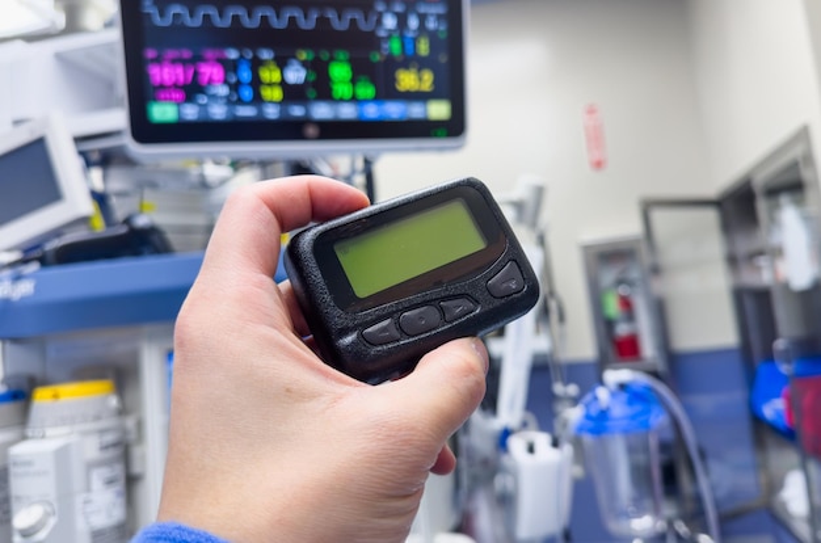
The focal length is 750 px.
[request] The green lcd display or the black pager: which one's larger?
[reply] black pager
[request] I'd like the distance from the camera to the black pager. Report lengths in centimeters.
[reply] 24.1
